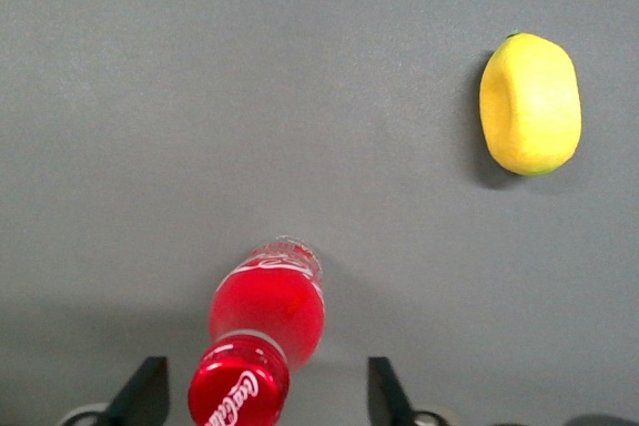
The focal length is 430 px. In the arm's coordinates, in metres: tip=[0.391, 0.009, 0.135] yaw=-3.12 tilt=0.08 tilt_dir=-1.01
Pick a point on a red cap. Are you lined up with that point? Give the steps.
Red cap: pixel (239, 391)
Going straight down, the gripper lands at: (262, 372)
Error right in the picture ≈ -0.001 m
Error up in the picture ≈ 0.013 m, ignoring height (the point only appears below the landing spot because of the viewpoint)
Picture right, in the arm's axes = (cos(yaw), sin(yaw)) = (cos(-3.12), sin(-3.12)) = (-1.000, -0.022)
Picture up, in the arm's axes = (-sin(yaw), cos(yaw)) = (0.022, -1.000)
Move = error right × picture right + error up × picture up = -0.001 × (-1.000, -0.022) + 0.013 × (0.022, -1.000) = (0.001, -0.013) m
Target = tip + move = (0.391, 0.009) + (0.001, -0.013) = (0.392, -0.004) m
Distance to move = √(0.001² + (-0.013)²) = 0.013 m
Lined up (within 0.02 m)? 0.013 < 0.02, so yes
